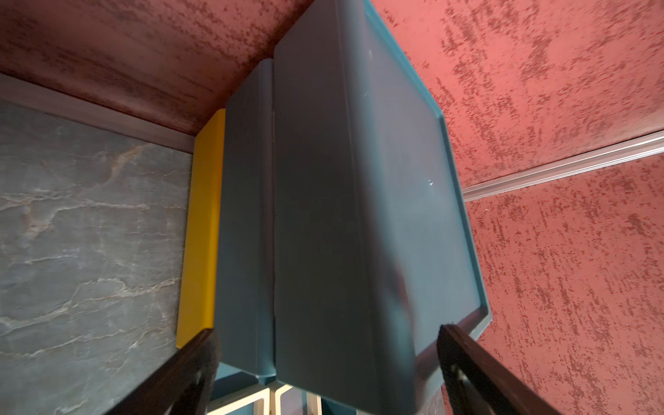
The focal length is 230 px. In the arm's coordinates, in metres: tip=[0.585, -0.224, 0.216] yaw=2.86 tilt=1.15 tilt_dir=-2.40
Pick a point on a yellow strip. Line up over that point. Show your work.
Yellow strip: at (201, 242)
Where the gripper would land: (329, 337)
Error right in the image ≈ -0.006 m
Error up in the image ≈ 0.064 m
Image right, in the arm's axes = (cos(yaw), sin(yaw)) = (cos(2.86), sin(2.86)) = (-0.961, 0.278)
Image up, in the arm's axes = (-sin(yaw), cos(yaw)) = (-0.278, -0.961)
Move = error right × image right + error up × image up = -0.006 × (-0.961, 0.278) + 0.064 × (-0.278, -0.961) = (-0.012, -0.063) m
New position = tip + move = (0.585, -0.224) + (-0.012, -0.063) = (0.573, -0.287) m
Length of the move = √((-0.012)² + (-0.063)²) = 0.064 m
Lined up before moving (within 0.02 m)? 0.064 ≥ 0.02, so no
